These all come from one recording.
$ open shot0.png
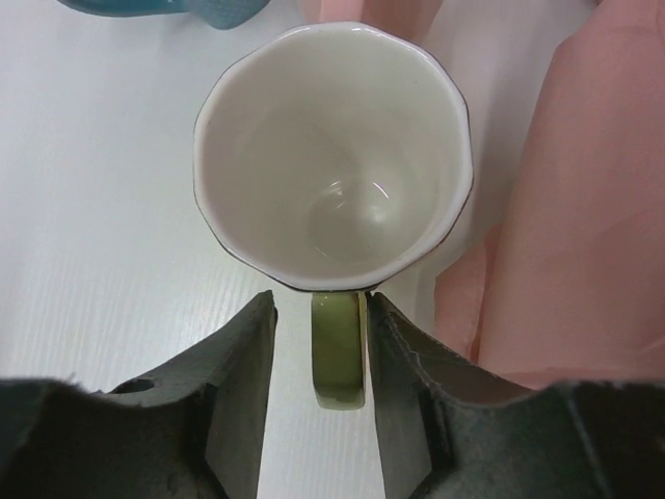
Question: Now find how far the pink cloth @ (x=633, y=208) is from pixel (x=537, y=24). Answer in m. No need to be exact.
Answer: 0.14 metres

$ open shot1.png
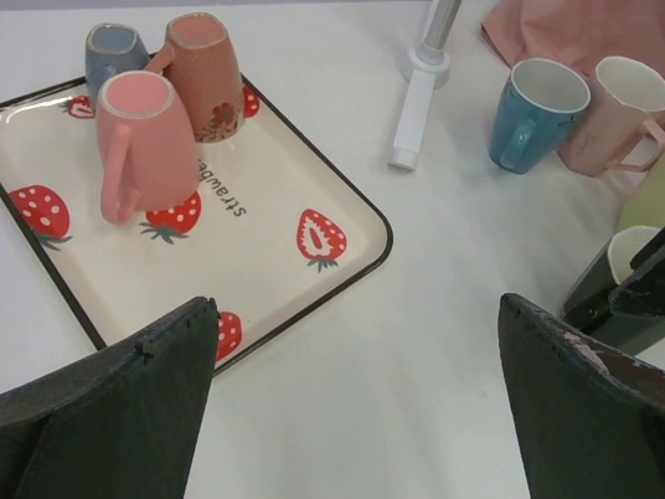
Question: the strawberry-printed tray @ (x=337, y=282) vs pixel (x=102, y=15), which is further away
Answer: Pixel (x=102, y=15)

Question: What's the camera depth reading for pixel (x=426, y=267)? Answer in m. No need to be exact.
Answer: 0.50 metres

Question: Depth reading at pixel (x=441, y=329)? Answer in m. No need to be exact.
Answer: 0.46 metres

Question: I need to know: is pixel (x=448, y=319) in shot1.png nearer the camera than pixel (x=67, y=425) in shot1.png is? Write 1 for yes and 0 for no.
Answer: 0

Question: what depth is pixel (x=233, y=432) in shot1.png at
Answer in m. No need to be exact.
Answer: 0.40 metres

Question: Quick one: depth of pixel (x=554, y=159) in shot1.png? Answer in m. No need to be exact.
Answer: 0.60 metres

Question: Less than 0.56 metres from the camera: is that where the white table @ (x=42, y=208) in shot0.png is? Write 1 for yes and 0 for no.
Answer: 1

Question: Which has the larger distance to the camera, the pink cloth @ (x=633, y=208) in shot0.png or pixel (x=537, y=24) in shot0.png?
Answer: Pixel (x=537, y=24) in shot0.png

